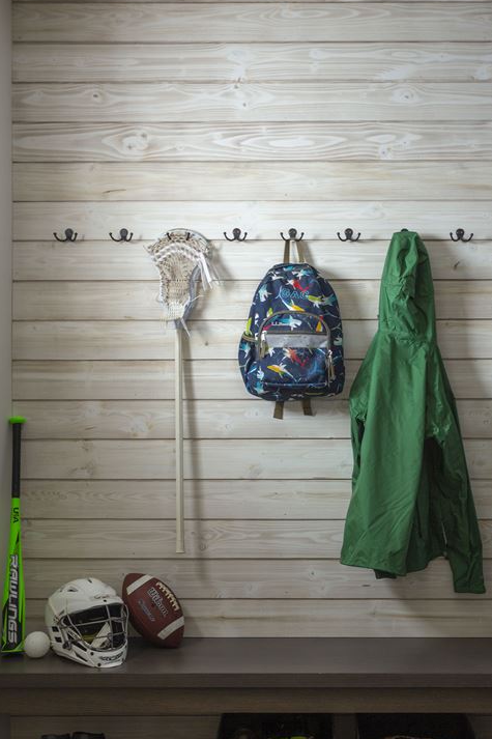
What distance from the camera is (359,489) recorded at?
240cm

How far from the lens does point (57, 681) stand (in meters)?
2.30

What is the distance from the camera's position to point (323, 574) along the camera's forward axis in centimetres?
260

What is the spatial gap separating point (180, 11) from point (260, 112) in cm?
43

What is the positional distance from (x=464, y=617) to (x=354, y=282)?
117cm

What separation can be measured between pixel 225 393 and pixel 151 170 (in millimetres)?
789

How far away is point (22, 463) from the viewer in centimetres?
267

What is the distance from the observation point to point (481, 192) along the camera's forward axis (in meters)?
2.62

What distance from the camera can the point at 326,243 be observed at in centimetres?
264

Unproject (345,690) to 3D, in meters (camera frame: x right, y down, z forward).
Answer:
(0.29, 0.93, 2.26)

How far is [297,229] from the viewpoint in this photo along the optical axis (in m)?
2.64

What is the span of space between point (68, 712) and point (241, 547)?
72 cm

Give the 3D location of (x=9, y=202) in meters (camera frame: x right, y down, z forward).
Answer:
(-0.79, -0.56, 2.67)

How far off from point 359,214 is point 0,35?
130cm

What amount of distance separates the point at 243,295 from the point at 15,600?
122 cm

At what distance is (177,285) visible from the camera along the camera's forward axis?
103 inches

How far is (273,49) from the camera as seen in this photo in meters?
2.66

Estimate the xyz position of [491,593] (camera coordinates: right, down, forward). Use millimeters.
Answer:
(810, 738, 2563)
